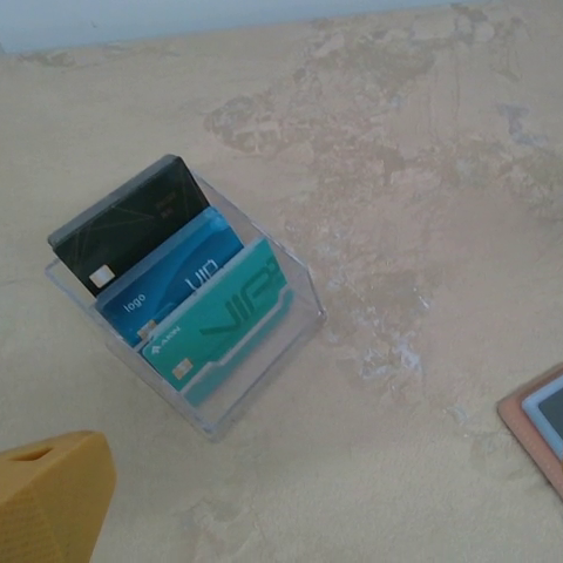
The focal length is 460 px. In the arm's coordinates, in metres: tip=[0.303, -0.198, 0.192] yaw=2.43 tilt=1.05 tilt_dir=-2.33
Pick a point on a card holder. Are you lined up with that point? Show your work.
Card holder: at (242, 325)
Spot straight below the gripper: (307, 531)
Error right in the image ≈ -0.043 m
Error up in the image ≈ 0.107 m
Image right, in the arm's axes = (cos(yaw), sin(yaw)) = (cos(2.43), sin(2.43)) = (-0.757, 0.653)
Image up, in the arm's axes = (-sin(yaw), cos(yaw)) = (-0.653, -0.757)
Move = error right × image right + error up × image up = -0.043 × (-0.757, 0.653) + 0.107 × (-0.653, -0.757) = (-0.037, -0.109) m
New position = tip + move = (0.303, -0.198) + (-0.037, -0.109) = (0.266, -0.307) m
Length of the move = √((-0.037)² + (-0.109)²) = 0.115 m
Lined up (within 0.02 m)? 0.115 ≥ 0.02, so no
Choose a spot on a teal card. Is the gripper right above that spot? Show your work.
Teal card: at (212, 325)
Spot straight below the gripper: (307, 531)
Error right in the image ≈ -0.057 m
Error up in the image ≈ 0.099 m
Image right, in the arm's axes = (cos(yaw), sin(yaw)) = (cos(2.43), sin(2.43)) = (-0.757, 0.653)
Image up, in the arm's axes = (-sin(yaw), cos(yaw)) = (-0.653, -0.757)
Move = error right × image right + error up × image up = -0.057 × (-0.757, 0.653) + 0.099 × (-0.653, -0.757) = (-0.021, -0.112) m
New position = tip + move = (0.303, -0.198) + (-0.021, -0.112) = (0.282, -0.310) m
Length of the move = √((-0.021)² + (-0.112)²) = 0.114 m
Lined up (within 0.02 m)? 0.114 ≥ 0.02, so no
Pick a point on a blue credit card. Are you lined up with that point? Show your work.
Blue credit card: at (184, 263)
Spot straight below the gripper: (307, 531)
Error right in the image ≈ -0.076 m
Error up in the image ≈ 0.129 m
Image right, in the arm's axes = (cos(yaw), sin(yaw)) = (cos(2.43), sin(2.43)) = (-0.757, 0.653)
Image up, in the arm's axes = (-sin(yaw), cos(yaw)) = (-0.653, -0.757)
Move = error right × image right + error up × image up = -0.076 × (-0.757, 0.653) + 0.129 × (-0.653, -0.757) = (-0.027, -0.147) m
New position = tip + move = (0.303, -0.198) + (-0.027, -0.147) = (0.276, -0.345) m
Length of the move = √((-0.027)² + (-0.147)²) = 0.149 m
Lined up (within 0.02 m)? 0.149 ≥ 0.02, so no
